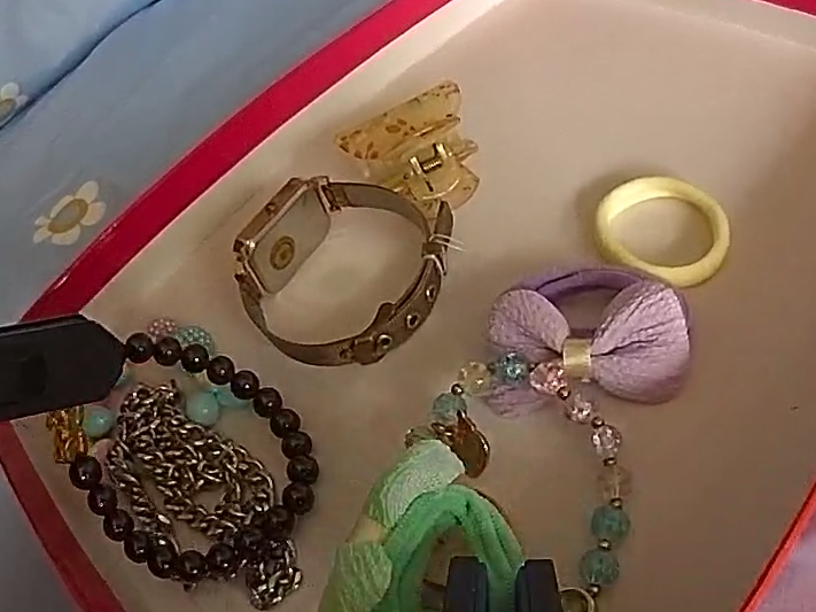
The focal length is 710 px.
the watch @ x=277, y=241-the purple bow @ x=634, y=356 closer to camera	the purple bow
the purple bow @ x=634, y=356 tip-to-tip length	0.046 metres
